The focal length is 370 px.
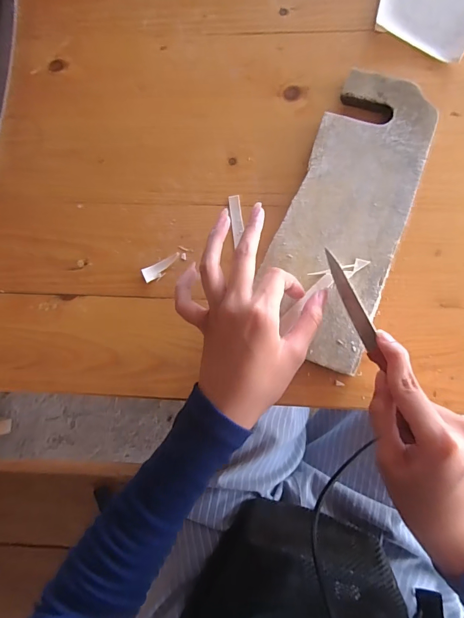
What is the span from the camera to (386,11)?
0.352 meters

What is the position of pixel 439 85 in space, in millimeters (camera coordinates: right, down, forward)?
(194, -208, 343)

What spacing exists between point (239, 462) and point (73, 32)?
0.481m

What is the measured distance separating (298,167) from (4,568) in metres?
0.663

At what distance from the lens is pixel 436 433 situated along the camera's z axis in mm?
224

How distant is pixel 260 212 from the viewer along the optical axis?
29.1 cm

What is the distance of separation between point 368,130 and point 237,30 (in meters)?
0.170

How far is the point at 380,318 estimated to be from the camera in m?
0.319

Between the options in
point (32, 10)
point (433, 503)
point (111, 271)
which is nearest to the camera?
point (433, 503)

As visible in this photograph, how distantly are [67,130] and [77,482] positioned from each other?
0.470 m

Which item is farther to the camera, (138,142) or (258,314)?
(138,142)

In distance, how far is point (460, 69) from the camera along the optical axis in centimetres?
34.0

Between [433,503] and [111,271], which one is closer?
[433,503]

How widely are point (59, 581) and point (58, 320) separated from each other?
0.210 metres

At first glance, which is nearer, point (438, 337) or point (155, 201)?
point (438, 337)

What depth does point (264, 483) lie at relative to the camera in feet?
1.269

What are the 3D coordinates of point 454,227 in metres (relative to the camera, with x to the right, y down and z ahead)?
(0.196, -0.072, 0.323)

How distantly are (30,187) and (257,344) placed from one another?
273mm

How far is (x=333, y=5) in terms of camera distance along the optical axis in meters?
0.359

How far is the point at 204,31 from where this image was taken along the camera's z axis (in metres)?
0.369

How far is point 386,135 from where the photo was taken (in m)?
0.326

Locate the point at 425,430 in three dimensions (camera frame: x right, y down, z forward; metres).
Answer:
(0.120, 0.076, 0.228)

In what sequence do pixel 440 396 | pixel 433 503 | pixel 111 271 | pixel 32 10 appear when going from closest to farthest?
pixel 433 503 → pixel 440 396 → pixel 111 271 → pixel 32 10
